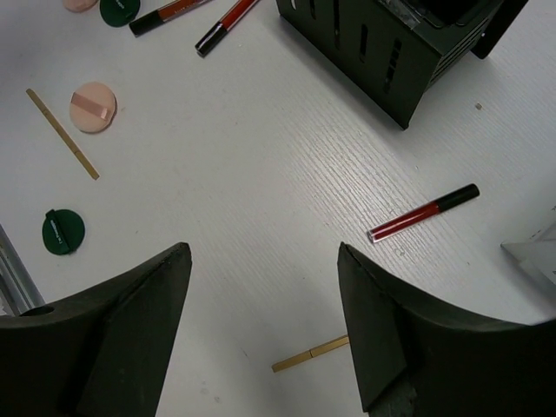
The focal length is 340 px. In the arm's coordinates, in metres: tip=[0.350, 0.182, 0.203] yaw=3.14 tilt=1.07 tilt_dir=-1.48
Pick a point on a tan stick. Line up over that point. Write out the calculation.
Tan stick: at (311, 353)
Spot straight below the gripper: (303, 263)
Gap right in the image ≈ 0.007 m
Gap up in the image ≈ -0.084 m
Image right, in the arm's axes = (cos(yaw), sin(yaw)) = (cos(3.14), sin(3.14)) = (-1.000, 0.002)
Image up, in the arm's axes = (-sin(yaw), cos(yaw)) = (-0.002, -1.000)
Move = gap right × image right + gap up × image up = 0.007 × (-1.000, 0.002) + (-0.084) × (-0.002, -1.000) = (-0.007, 0.084) m
New position = tip + move = (0.350, 0.182) + (-0.007, 0.084) = (0.343, 0.266) m
Length of the move = √((-0.007)² + 0.084²) = 0.084 m
Lined up to begin with (within 0.02 m)? 0.084 ≥ 0.02, so no
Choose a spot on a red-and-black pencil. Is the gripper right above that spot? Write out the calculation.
Red-and-black pencil: at (422, 212)
Spot straight below the gripper: (303, 263)
Gap right in the image ≈ 0.111 m
Gap up in the image ≈ 0.045 m
Image right, in the arm's axes = (cos(yaw), sin(yaw)) = (cos(3.14), sin(3.14)) = (-1.000, 0.002)
Image up, in the arm's axes = (-sin(yaw), cos(yaw)) = (-0.002, -1.000)
Move = gap right × image right + gap up × image up = 0.111 × (-1.000, 0.002) + 0.045 × (-0.002, -1.000) = (-0.111, -0.045) m
New position = tip + move = (0.350, 0.182) + (-0.111, -0.045) = (0.239, 0.137) m
Length of the move = √((-0.111)² + (-0.045)²) = 0.120 m
Lined up (within 0.02 m)? 0.120 ≥ 0.02, so no
